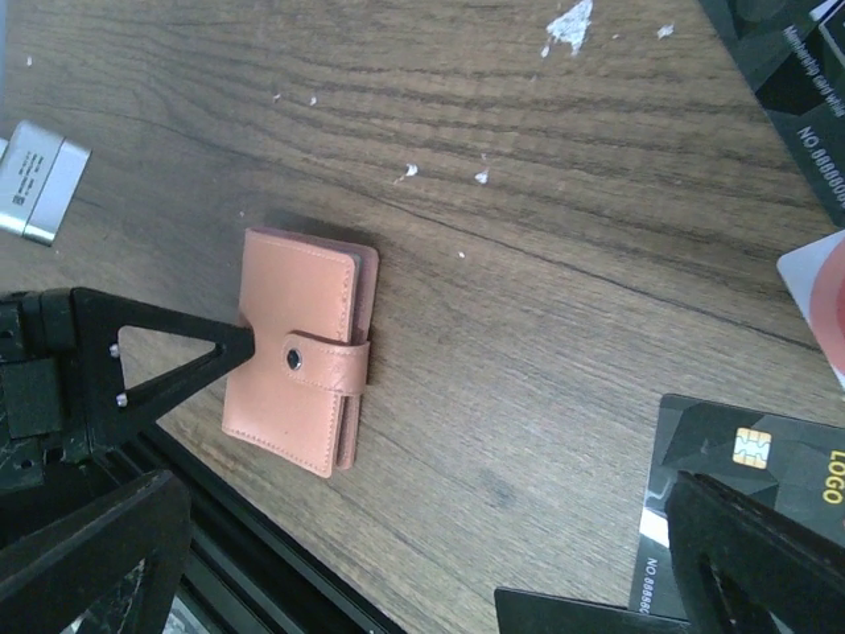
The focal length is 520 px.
Along the viewing direction, how far away is the strap? [m] Roughly is fine. Return JSON.
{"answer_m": 0.22}
Along the viewing direction, how far away is the card holder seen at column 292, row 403? [m] Roughly is fine. Return JSON.
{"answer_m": 0.24}
Need the left-right offset of the card holder wrt the fingertips. [m] Roughly is fine. Return JSON. Count right as positive.
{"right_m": -0.06}
Quick one: lateral offset from the jaws to the strap? [m] Roughly is fine. Return JSON. Use signs: + is right.
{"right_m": -0.05}
